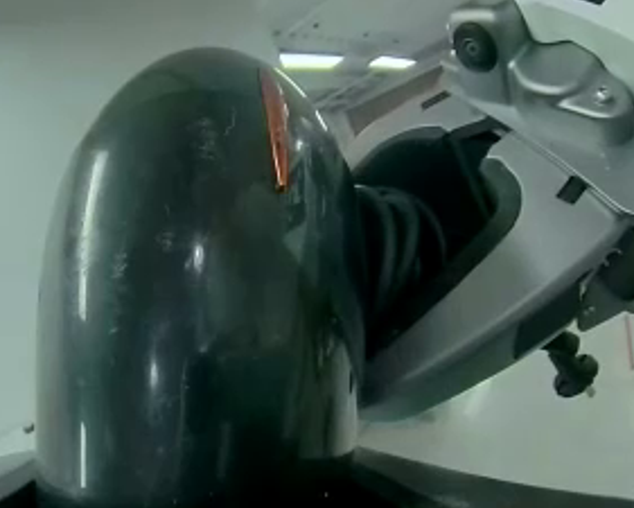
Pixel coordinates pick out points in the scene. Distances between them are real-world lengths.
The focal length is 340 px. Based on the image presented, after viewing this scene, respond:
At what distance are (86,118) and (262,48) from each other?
124.9 cm

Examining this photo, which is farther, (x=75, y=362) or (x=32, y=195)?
(x=32, y=195)

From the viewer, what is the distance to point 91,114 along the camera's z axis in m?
1.07

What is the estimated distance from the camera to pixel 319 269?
0.09m

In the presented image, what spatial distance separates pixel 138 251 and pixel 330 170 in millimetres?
62

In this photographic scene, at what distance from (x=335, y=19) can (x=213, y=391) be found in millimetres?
4283

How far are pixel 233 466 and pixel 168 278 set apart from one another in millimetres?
45

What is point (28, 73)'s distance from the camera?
2.912 ft

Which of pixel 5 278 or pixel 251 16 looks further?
pixel 251 16

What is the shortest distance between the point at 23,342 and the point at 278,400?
1197mm

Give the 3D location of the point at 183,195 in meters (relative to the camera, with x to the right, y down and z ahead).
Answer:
(-0.031, -0.015, 0.077)

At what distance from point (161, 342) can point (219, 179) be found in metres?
0.04

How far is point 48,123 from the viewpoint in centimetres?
93.9

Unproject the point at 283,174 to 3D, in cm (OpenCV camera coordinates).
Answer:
(-0.8, -2.1, 9.2)

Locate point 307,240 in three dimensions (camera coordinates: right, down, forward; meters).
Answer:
(-0.002, -0.004, 0.092)

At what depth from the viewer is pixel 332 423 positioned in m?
0.09

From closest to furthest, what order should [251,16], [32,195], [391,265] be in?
[391,265], [32,195], [251,16]

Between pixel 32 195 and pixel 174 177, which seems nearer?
pixel 174 177

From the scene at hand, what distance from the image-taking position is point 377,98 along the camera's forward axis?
5.88 meters

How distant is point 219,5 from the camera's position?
68.05 inches

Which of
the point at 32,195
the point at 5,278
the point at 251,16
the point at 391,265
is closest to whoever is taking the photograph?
the point at 391,265

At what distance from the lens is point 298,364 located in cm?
8.1

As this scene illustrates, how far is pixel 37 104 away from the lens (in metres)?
0.91
